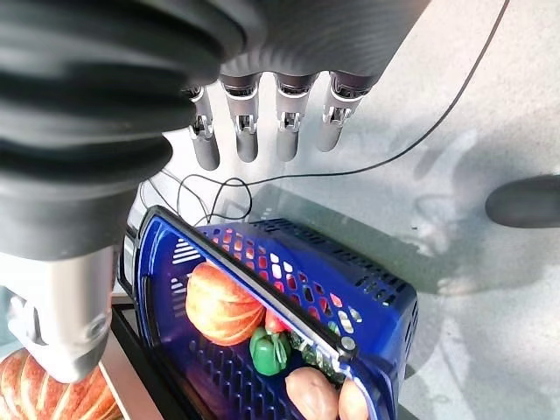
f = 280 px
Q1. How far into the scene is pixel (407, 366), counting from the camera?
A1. 584 mm.

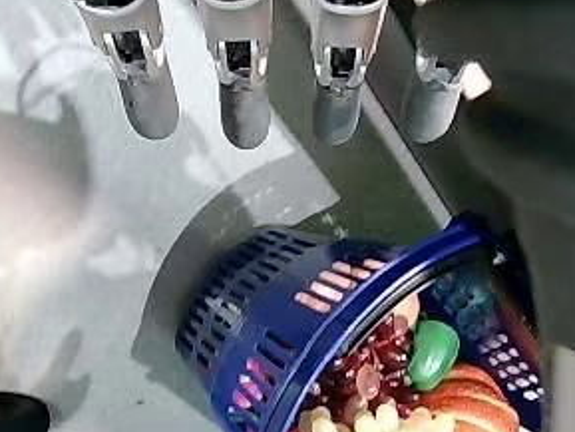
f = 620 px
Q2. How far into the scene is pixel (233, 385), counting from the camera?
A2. 544 mm.

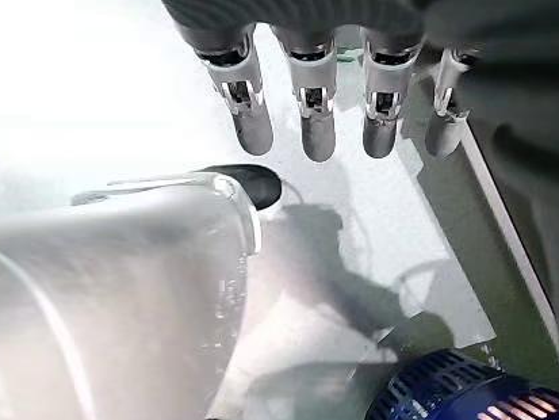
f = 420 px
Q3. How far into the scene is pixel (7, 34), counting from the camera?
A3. 614 mm.

